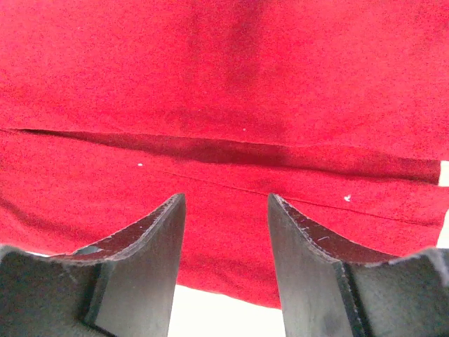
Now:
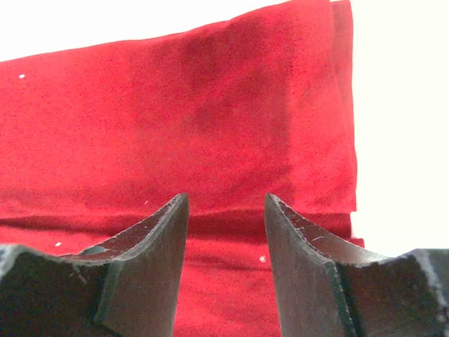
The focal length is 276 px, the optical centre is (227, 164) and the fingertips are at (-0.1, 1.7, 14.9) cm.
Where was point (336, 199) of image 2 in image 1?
[436, 146]
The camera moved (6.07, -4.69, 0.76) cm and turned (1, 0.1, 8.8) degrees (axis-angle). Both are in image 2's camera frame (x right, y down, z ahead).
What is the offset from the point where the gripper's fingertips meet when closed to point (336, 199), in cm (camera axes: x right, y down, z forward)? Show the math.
Same point in image 1: (436, 146)
Lens distortion: small
Corrected for the turn = (436, 146) rotated by (-1, -0.1, -8.8) degrees = (430, 119)
Disparity in x = 430 - 336 = 94 px
Pixels from centre = 430 - 227 = 203 px
Depth = (focal length · move right - pixels from centre · move ahead) / disparity = (276 · 6.07 - 203 · 0.76) / 94 = (1675.32 - 154.28) / 94 = 1521.04 / 94 = 16.2 cm
Right of the camera = (x - centre x) · depth / focal length = (336 - 227) · 16.2 / 276 = 6.4 cm
Down from the camera = (y - centre y) · depth / focal length = (199 - 164) · 16.2 / 276 = 2.1 cm
From the fingertips = (right, down, depth) - fingertips = (6.4, 2.1, 16.2) - (-0.1, 1.7, 14.9) = (6.5, 0.4, 1.3) cm
Is that point where the fingertips would close? no
